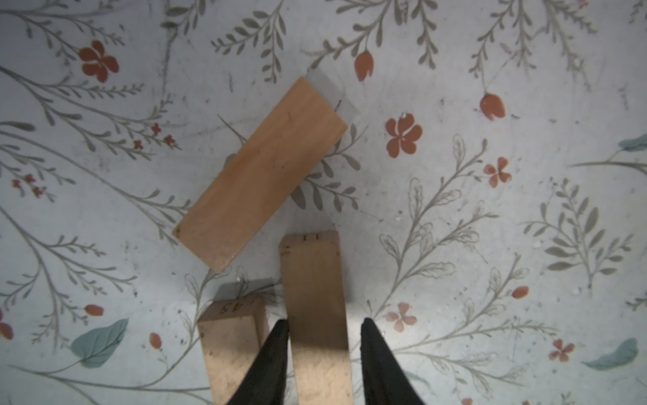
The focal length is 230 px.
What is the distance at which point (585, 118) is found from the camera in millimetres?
96

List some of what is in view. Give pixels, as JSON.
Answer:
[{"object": "tan block", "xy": [311, 280]}]

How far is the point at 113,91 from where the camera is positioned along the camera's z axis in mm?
92

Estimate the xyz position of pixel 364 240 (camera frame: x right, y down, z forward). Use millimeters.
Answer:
(18, 17, 102)

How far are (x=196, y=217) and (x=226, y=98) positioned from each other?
1.84 inches

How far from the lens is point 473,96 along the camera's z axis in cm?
9.4

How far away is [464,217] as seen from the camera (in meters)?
0.101

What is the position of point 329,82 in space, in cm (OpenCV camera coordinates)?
(0.3, -4.5, 9.3)

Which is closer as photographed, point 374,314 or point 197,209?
point 197,209

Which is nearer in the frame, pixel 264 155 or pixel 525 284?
pixel 264 155

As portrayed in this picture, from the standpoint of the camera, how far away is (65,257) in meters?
0.102

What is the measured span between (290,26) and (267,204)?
0.217 feet

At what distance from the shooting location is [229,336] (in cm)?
9.3

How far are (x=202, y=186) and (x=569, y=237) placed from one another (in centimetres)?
16.6

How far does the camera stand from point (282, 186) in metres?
0.087

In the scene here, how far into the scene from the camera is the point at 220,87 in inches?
3.64

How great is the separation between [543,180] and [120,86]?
18.2 cm
